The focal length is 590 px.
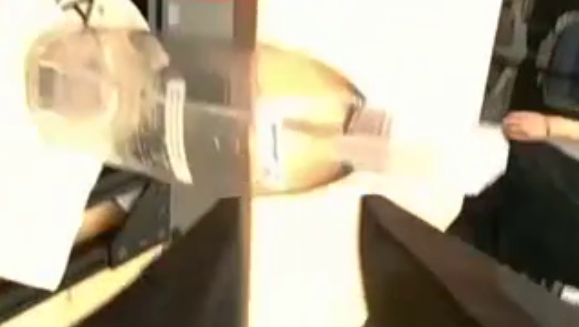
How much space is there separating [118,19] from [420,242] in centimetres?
33.3

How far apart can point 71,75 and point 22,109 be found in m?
0.046

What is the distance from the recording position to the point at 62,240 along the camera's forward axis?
372 mm

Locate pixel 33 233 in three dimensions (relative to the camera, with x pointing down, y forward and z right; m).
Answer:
(0.043, 0.353, -0.157)

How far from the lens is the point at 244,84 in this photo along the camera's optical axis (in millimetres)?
264

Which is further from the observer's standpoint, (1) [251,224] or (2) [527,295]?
(1) [251,224]

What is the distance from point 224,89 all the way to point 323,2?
35.8cm

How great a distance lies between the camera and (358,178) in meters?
0.274

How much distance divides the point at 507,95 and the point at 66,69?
416.3cm

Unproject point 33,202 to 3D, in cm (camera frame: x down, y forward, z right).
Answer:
(2.4, 35.0, -15.6)

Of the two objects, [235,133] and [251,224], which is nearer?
[235,133]

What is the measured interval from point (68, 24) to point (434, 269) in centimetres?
32.0

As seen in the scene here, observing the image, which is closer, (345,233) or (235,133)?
(235,133)

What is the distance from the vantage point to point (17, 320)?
383 millimetres

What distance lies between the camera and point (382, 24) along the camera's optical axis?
2.351 feet

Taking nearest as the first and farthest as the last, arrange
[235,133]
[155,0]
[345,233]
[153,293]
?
[153,293] < [235,133] < [155,0] < [345,233]

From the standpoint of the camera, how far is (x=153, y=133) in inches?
11.33

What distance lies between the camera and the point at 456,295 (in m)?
0.071

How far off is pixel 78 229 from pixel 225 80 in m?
0.200

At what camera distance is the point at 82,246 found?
16.27 inches

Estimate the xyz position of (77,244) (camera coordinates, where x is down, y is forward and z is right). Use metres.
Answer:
(0.057, 0.408, -0.149)

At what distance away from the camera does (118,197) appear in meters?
0.427

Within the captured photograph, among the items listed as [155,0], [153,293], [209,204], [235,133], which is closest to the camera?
[153,293]
